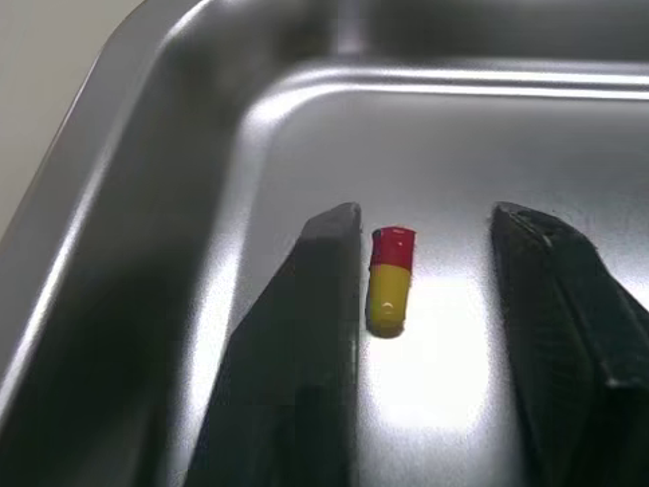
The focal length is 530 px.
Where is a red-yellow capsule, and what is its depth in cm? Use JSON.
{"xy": [390, 263], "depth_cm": 9.4}
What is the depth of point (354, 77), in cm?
12.8
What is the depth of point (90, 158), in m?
0.090
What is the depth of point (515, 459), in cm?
8.3
